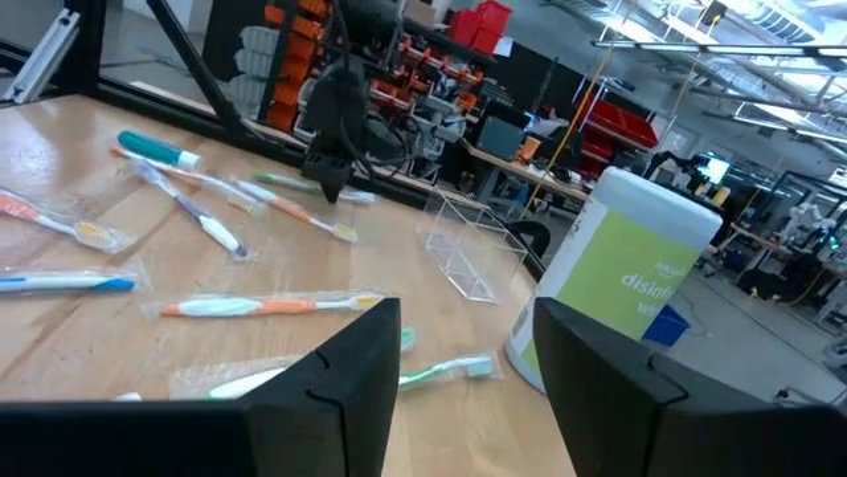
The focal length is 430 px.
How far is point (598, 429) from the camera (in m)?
0.074
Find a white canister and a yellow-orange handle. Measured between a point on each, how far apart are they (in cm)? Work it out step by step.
White canister: pixel (642, 231), depth ≈ 34.1 cm
Yellow-orange handle: pixel (274, 305), depth ≈ 36.4 cm
Gap across the image ≈ 30.9 cm
Depth gap = 36.4 − 34.1 = 2.3 cm
Straight-line distance = √(gap across the image² + depth gap²) = √(30.9² + 2.3²) = 31.0 cm
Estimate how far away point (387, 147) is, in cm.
57.0
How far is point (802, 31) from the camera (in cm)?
433.7
